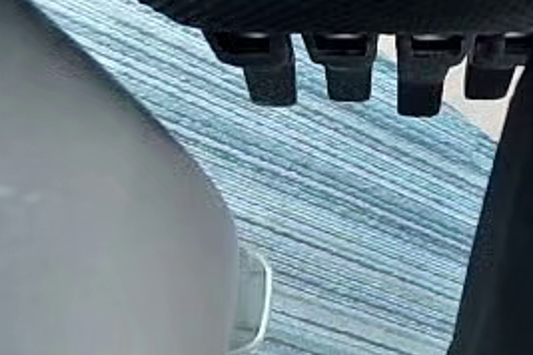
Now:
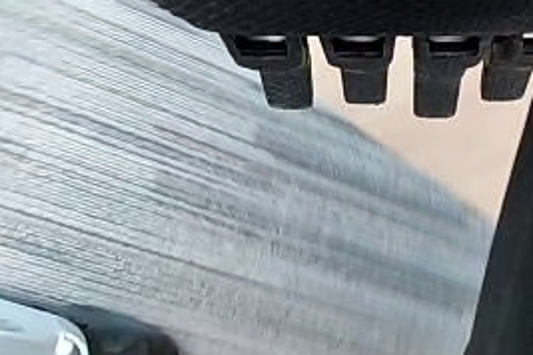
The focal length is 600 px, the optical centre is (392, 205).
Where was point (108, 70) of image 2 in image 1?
out of view
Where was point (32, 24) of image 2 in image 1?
out of view
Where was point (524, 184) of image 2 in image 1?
on the gripper
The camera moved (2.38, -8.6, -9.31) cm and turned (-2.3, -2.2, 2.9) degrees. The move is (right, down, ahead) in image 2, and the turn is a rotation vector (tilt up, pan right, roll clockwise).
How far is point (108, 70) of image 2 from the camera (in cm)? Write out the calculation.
In image 1: out of view, so can't triangulate
Estimated depth ~ 58.4 cm
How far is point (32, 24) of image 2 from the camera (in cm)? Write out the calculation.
In image 1: out of view, so can't triangulate
Estimated depth ~ 56.5 cm
